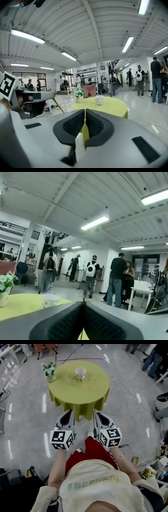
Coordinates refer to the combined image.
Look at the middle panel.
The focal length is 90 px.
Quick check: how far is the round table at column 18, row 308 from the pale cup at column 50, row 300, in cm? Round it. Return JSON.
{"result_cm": 19}
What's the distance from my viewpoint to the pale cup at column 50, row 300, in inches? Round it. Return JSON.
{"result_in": 19}
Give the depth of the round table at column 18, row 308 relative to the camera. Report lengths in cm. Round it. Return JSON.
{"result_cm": 41}
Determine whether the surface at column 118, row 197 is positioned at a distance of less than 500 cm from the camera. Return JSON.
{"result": true}
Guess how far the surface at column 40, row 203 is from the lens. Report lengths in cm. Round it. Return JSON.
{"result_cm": 290}
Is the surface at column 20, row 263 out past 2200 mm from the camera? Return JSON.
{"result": true}
